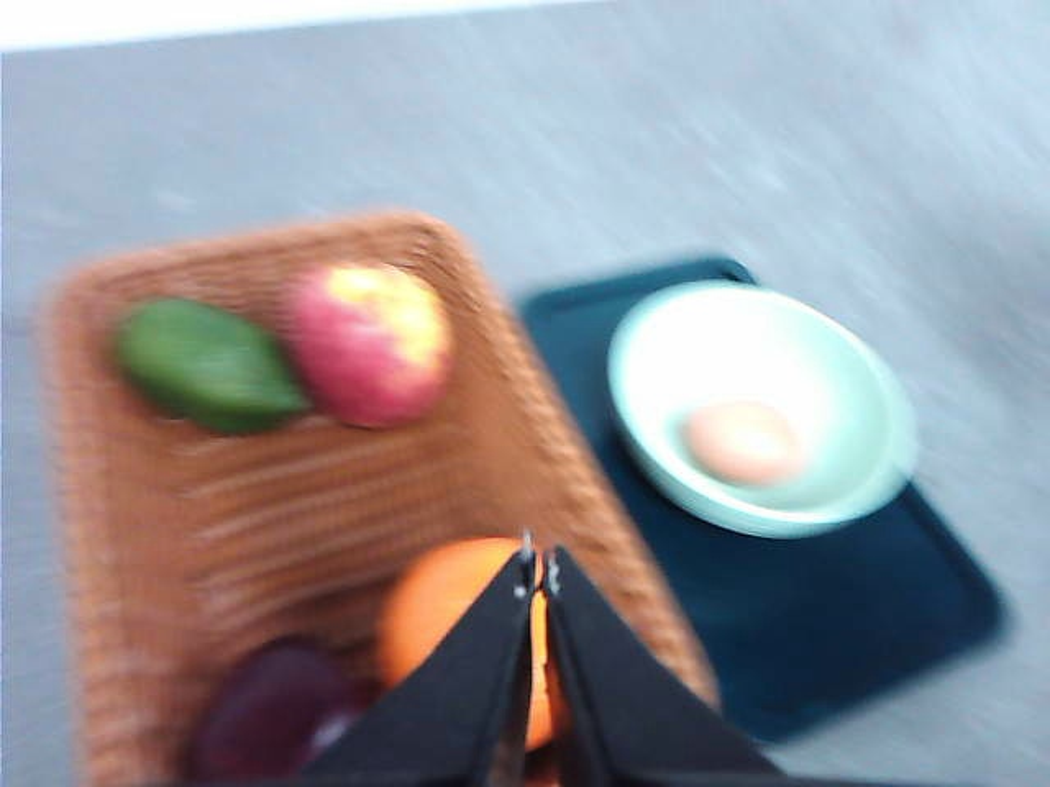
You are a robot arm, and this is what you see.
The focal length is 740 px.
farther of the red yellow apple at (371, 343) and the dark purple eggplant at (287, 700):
the red yellow apple
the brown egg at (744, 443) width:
6.2 cm
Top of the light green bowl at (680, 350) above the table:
5.5 cm
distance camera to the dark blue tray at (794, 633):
35.1 cm
